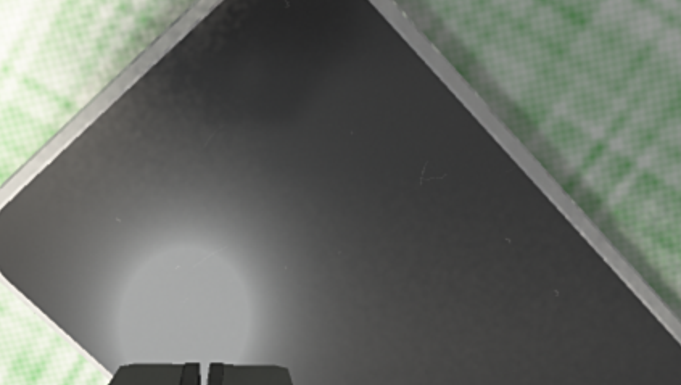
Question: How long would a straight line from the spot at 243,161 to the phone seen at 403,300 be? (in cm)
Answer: 3.4 centimetres

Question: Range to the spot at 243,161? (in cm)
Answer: 16.7 centimetres

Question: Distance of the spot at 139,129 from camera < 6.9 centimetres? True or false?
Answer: false

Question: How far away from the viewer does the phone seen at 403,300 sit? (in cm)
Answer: 17.6 centimetres

